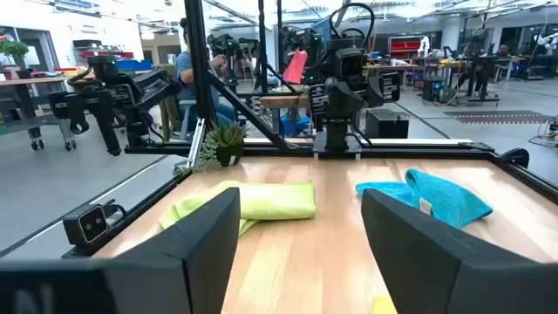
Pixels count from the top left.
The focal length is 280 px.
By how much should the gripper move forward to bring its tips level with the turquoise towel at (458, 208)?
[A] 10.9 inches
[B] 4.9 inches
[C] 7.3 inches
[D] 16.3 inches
A
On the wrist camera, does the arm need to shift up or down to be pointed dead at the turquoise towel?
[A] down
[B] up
A
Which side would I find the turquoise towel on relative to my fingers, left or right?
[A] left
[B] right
B
